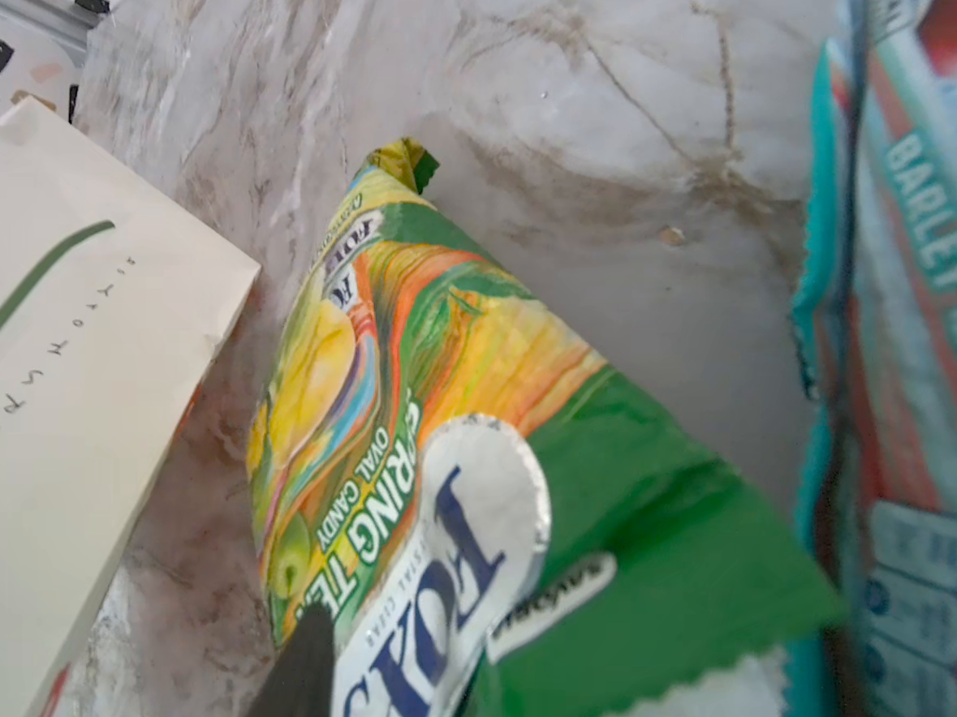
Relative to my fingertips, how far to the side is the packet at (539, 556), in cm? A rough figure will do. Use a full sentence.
The sideways correction needed to align the end effector with the packet at (539, 556) is 2 centimeters to the right.
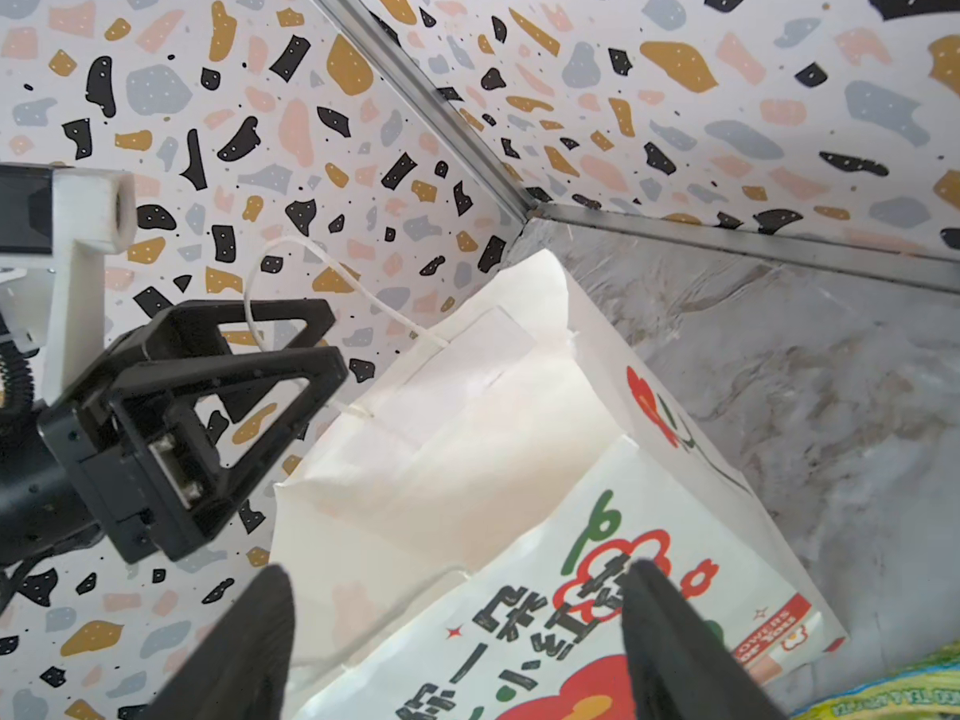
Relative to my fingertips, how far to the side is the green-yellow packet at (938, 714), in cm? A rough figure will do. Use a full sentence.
The sideways correction needed to align the end effector with the green-yellow packet at (938, 714) is 23 centimeters to the right.
